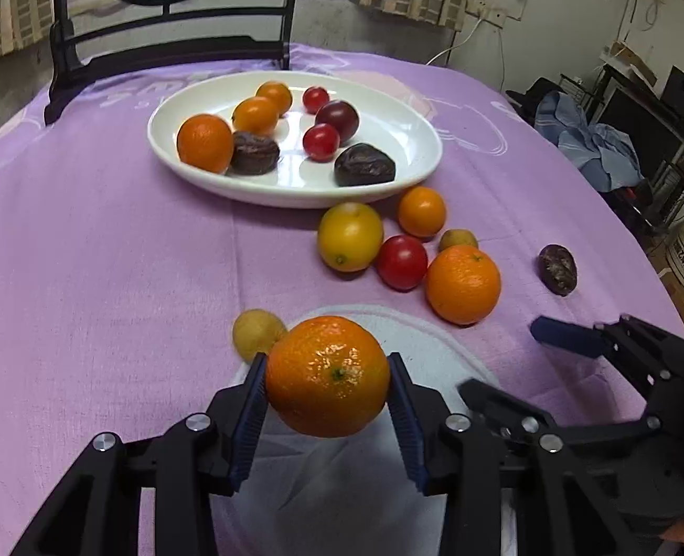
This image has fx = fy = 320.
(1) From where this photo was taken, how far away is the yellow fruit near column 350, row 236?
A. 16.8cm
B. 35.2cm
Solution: A. 16.8cm
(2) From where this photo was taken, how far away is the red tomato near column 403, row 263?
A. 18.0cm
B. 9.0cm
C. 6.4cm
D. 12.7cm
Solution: A. 18.0cm
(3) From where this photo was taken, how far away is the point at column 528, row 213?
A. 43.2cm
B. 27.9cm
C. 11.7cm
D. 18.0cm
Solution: B. 27.9cm
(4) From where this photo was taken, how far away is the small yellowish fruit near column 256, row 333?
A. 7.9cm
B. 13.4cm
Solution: B. 13.4cm
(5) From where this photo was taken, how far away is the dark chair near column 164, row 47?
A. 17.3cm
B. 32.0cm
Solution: B. 32.0cm
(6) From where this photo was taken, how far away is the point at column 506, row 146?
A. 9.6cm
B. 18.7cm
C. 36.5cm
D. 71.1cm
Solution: C. 36.5cm
